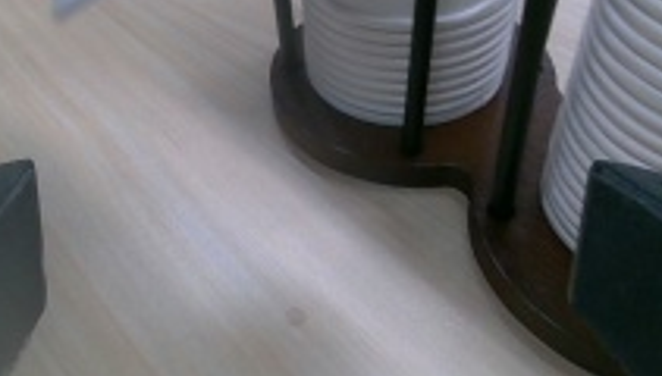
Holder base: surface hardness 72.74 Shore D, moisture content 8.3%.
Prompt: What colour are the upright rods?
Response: Black

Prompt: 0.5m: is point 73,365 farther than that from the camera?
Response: No.

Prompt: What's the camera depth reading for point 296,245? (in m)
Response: 0.222m.

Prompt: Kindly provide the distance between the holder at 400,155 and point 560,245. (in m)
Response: 0.058m.

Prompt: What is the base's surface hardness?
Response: The base's surface hardness is 72.74 Shore D.

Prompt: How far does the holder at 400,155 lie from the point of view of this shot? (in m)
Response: 0.234m.

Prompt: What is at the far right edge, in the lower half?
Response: A dark gripper finger

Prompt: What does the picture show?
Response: A dark brown holder with upright rods and stacks of white, ridged items stands on a light wood-grain surface, with dark gripper fingers at both sides.

